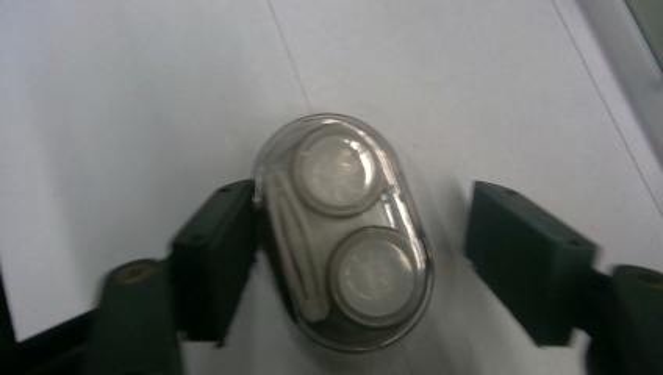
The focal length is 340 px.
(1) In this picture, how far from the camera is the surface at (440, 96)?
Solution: In this image, the depth of the surface at (440, 96) is roughly 11.2 centimetres.
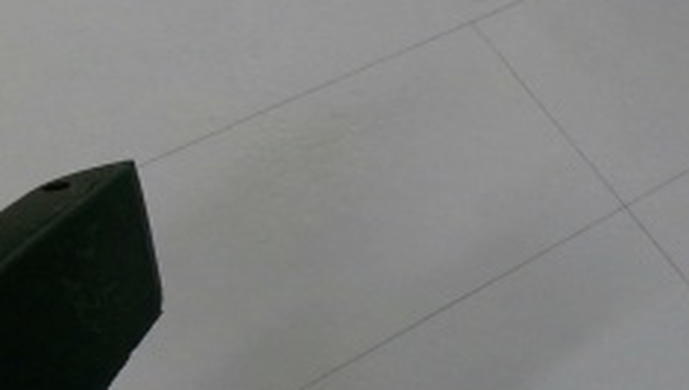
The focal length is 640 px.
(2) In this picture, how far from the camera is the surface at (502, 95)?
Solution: In this image, the depth of the surface at (502, 95) is roughly 22.5 centimetres.
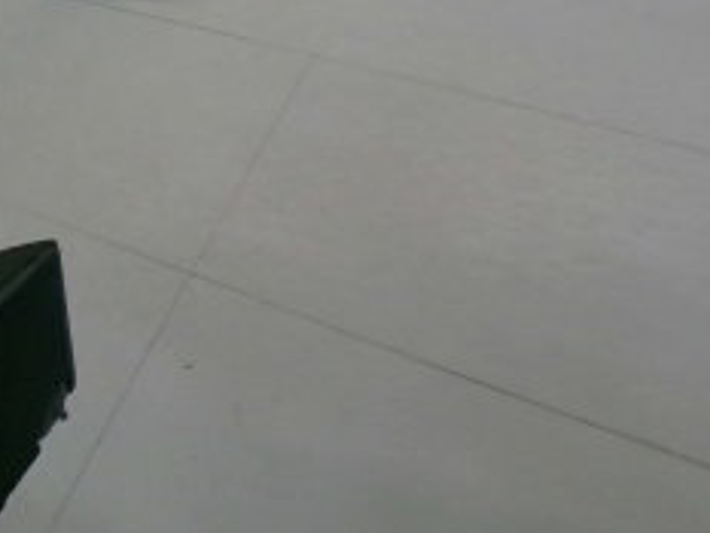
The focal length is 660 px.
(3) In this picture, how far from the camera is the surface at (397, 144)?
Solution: In this image, the depth of the surface at (397, 144) is roughly 21.7 centimetres.
